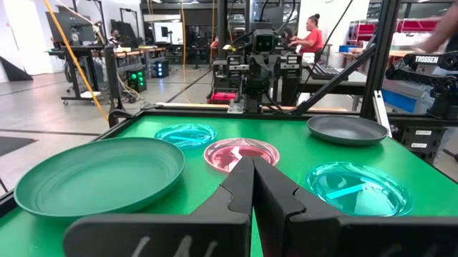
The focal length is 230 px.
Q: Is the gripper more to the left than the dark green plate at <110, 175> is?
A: No
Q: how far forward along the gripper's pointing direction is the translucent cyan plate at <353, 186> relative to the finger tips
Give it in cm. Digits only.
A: 23.9
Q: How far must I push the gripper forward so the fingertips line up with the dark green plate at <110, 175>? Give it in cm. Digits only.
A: 27.3
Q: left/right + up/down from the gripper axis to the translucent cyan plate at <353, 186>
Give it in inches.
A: 7.8 right, then 6.6 down
